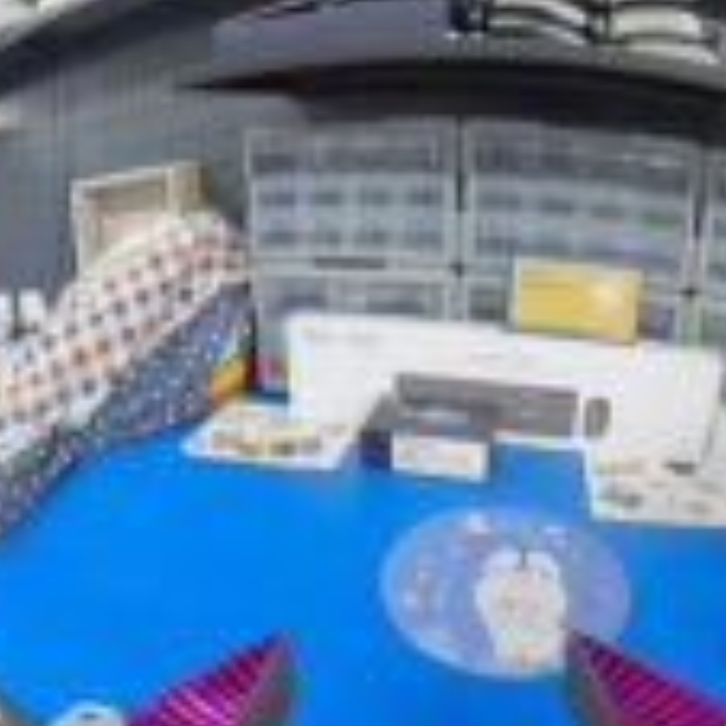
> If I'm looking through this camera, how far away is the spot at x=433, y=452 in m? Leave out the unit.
0.592
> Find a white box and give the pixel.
x=459, y=369
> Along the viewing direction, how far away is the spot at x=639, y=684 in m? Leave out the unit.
0.104
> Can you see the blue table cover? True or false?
true
